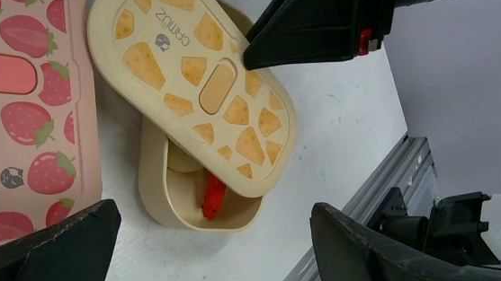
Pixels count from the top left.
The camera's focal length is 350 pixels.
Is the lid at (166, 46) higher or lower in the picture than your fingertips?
higher
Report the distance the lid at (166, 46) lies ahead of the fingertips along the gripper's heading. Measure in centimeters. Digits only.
12.3
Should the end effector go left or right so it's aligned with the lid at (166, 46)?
left
